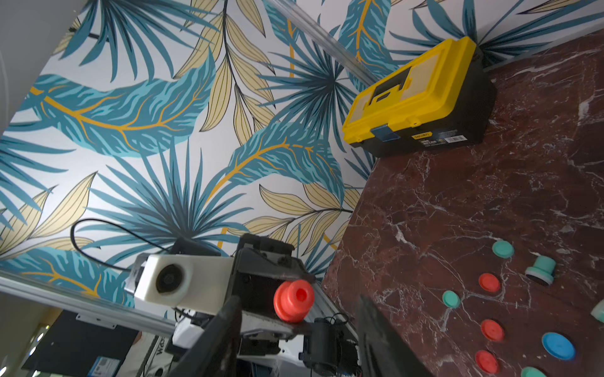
Which is closest to the camera between the surface at (177,81) and the surface at (352,336)?
Answer: surface at (352,336)
What is the distance between the camera and the surface at (450,350) (m)? Round it. Digits only.
Answer: 0.36
What depth would a depth sensor at the camera report for the surface at (86,77) (m)? Round it. Digits only.
Answer: 0.54
What's the z-distance of the surface at (372,207) from the camera (m)? Round it. Digits only.
Answer: 0.69
I need the actual distance from the surface at (228,206) to the surface at (177,81), not the on-screen one. [m] Round it. Digits only.
Answer: 0.37
The surface at (249,116) and the surface at (352,336): distance (m)? Round it. Digits only.
Answer: 0.65
What's the depth to the surface at (228,206) (m)? Round it. Digits only.
Answer: 0.69
How far from the camera would you say the surface at (249,116) is (m)? Round it. Digits only.
Answer: 0.69
